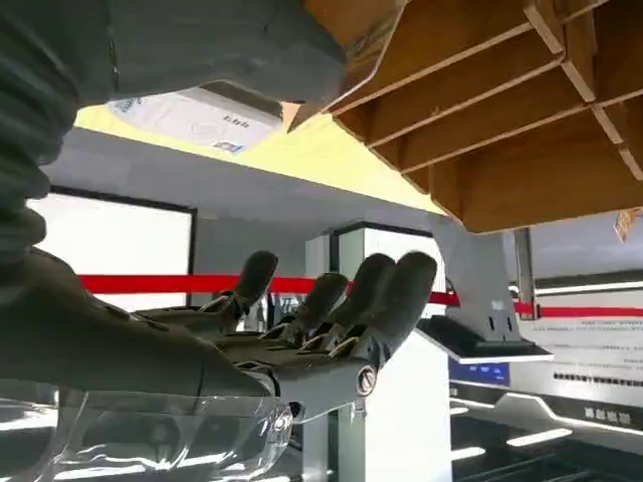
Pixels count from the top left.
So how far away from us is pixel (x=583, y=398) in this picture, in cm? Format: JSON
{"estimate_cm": 638.6}
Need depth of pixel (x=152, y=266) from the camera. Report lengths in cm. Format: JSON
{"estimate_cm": 336.9}
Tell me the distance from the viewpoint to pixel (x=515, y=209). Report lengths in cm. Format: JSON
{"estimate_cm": 23.4}
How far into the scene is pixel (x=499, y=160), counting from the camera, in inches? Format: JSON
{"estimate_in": 9.8}
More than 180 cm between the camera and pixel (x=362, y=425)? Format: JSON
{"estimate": true}
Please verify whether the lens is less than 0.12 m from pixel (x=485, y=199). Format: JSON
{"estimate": false}
